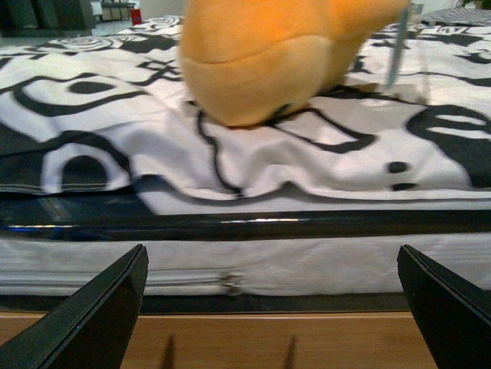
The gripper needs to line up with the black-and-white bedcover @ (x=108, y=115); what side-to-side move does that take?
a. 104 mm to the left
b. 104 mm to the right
a
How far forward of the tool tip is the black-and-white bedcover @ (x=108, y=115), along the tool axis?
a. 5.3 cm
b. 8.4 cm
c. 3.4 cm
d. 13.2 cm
d
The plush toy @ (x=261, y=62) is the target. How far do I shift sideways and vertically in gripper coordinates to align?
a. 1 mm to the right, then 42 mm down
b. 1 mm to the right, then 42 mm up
b
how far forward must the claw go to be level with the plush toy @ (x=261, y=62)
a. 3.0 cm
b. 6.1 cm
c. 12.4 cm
c
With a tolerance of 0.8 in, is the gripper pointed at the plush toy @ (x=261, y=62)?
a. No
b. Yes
a
